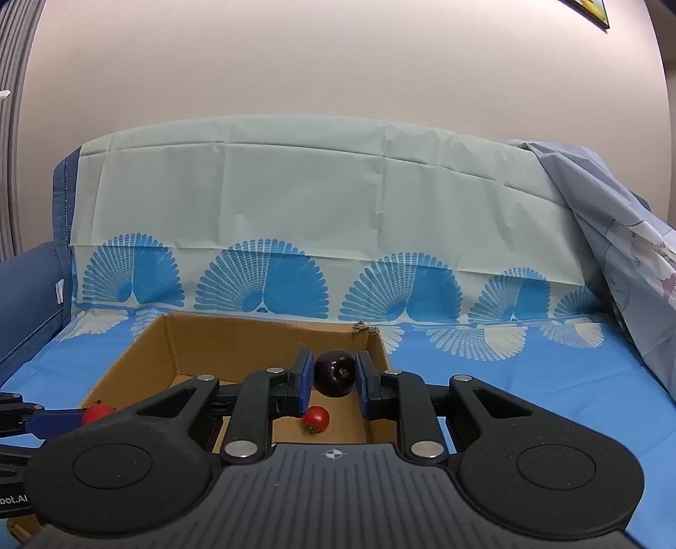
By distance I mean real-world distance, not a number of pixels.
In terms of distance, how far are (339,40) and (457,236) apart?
1.971ft

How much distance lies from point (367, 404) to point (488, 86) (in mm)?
984

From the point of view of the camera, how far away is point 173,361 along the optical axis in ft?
1.33

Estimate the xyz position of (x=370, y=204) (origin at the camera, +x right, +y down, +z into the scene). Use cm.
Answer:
(7.4, -16.5, 63.6)

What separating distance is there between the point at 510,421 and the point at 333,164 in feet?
2.04

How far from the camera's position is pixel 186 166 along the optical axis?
57.9 centimetres

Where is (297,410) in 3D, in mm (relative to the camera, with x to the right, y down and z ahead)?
(-12, 41, 96)

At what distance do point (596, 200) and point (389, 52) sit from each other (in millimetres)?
676

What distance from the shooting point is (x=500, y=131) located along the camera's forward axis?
760 mm

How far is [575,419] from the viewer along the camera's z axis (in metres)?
0.37

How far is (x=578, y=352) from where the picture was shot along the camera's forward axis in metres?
0.55

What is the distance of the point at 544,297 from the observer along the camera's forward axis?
71.0cm

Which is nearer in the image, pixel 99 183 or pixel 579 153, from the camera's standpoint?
pixel 99 183

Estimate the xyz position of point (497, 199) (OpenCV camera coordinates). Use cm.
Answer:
(38.5, -20.1, 66.0)

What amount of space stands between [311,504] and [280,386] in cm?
5.9

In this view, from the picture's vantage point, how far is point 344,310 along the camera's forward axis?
2.184 ft

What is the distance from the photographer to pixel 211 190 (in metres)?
0.59

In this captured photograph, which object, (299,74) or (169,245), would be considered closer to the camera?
(169,245)

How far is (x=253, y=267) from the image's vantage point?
0.62m

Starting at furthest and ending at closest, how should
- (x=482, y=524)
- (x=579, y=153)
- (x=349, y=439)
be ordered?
(x=579, y=153)
(x=349, y=439)
(x=482, y=524)

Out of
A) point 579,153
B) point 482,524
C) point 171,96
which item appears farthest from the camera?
point 579,153

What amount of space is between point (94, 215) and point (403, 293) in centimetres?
72.6

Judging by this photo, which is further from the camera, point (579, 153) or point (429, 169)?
point (579, 153)
